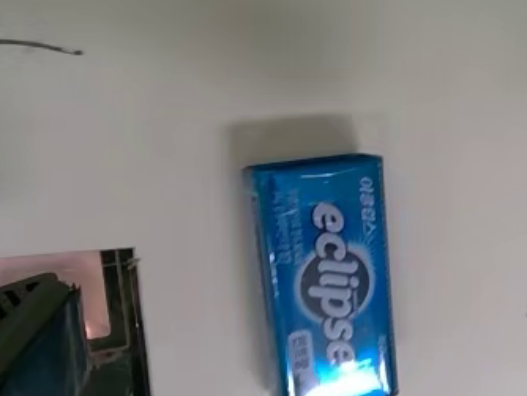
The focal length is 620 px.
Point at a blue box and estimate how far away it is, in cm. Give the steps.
Location: (317, 205)
Edges: (265, 294), (389, 279)
Span in the image = √((389 − 265)² + (294 − 279)²) = 125 px
Real span ≈ 3.7 cm
Distance = focal length × real span / span in the image = 620 × 3.7 / 125 = 18.4 cm
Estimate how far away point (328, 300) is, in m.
0.175
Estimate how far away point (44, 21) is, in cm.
15.3
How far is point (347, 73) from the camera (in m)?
0.183
